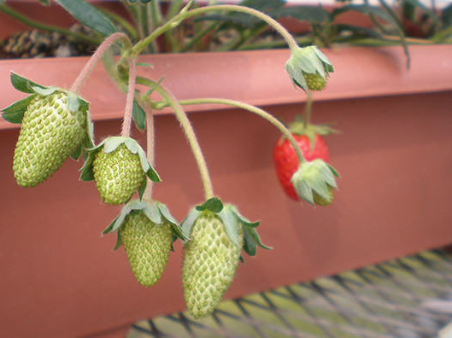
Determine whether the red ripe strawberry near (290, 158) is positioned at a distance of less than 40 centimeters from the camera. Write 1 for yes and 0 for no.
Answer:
1
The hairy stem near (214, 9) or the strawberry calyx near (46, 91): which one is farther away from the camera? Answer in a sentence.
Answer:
For the hairy stem near (214, 9) versus the strawberry calyx near (46, 91), the deeper object is the hairy stem.
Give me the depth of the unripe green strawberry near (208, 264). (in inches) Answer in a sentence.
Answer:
The camera sees the unripe green strawberry near (208, 264) at a depth of 7.4 inches.
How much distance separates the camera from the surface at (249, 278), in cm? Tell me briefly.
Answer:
The surface at (249, 278) sits 28.9 centimeters from the camera.
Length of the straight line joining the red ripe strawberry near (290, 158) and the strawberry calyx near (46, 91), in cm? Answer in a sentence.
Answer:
In the real scene, the red ripe strawberry near (290, 158) and the strawberry calyx near (46, 91) are separated by 11.7 centimeters, point to point.
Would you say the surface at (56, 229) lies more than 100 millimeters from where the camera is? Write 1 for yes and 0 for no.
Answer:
1
